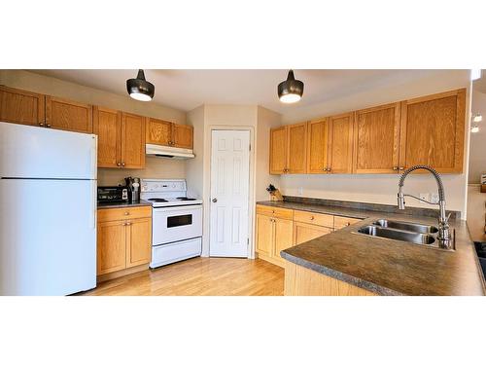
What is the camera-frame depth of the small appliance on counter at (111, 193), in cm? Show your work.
Edge pixels: (97, 194), (128, 194)
Actual size across the line of sight: about 40.7 cm
Size in the image = 128 - 97 = 31 px
Focal length: about 200 px
Depth = focal length * actual size / size in the image = 200 * 40.7 / 31 = 262.6 cm
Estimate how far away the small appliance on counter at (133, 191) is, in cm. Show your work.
Edge pixels: (131, 176), (136, 203)
Actual size across the line of sight: about 37.6 cm
Size in the image = sqrt((136 - 131)^2 + (203 - 176)^2) = 27 px
Depth = focal length * actual size / size in the image = 200 * 37.6 / 27 = 278.5 cm
